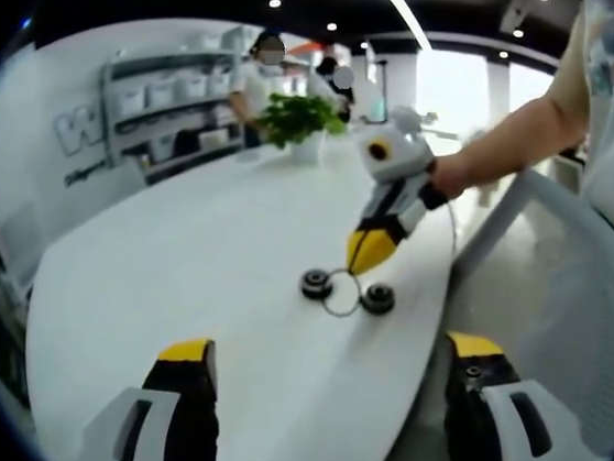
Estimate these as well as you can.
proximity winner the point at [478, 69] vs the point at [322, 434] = point at [322, 434]
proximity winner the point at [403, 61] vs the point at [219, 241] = point at [219, 241]
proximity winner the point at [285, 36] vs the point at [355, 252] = point at [355, 252]
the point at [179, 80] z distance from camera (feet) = 5.3
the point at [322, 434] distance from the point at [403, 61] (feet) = 19.0
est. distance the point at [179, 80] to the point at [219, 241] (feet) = 6.8
